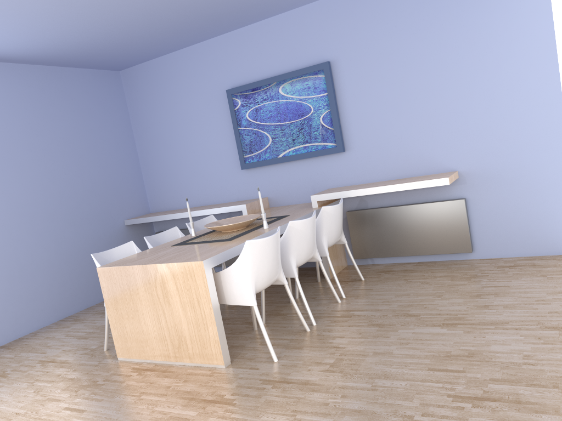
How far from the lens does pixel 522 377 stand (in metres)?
2.38

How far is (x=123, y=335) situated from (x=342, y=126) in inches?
112

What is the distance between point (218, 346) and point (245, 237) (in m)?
0.90

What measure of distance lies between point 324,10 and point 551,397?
154 inches

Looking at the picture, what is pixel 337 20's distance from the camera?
473 cm

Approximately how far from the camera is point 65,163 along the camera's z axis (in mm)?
5378

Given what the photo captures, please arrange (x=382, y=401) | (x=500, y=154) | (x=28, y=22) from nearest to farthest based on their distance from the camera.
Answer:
(x=382, y=401) < (x=28, y=22) < (x=500, y=154)

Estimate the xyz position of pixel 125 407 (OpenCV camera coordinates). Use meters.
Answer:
(-0.91, 1.16, 2.85)

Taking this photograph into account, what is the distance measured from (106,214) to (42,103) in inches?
55.5

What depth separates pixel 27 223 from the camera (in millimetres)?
4930

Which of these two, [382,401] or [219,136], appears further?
[219,136]

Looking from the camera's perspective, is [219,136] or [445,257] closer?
[445,257]

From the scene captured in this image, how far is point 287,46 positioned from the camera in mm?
5031

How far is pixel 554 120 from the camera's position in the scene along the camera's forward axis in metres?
4.02

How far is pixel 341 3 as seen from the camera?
15.3 feet

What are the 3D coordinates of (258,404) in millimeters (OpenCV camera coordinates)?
(-119, 1037, 2601)

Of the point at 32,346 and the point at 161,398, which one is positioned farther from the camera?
the point at 32,346

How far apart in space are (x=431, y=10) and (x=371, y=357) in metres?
3.10

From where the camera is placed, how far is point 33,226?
4.99 m

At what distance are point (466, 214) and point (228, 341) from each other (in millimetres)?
2412

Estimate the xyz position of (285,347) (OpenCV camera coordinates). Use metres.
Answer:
(0.03, 0.93, 3.30)

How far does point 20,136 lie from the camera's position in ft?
16.3

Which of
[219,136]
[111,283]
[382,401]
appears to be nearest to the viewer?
[382,401]
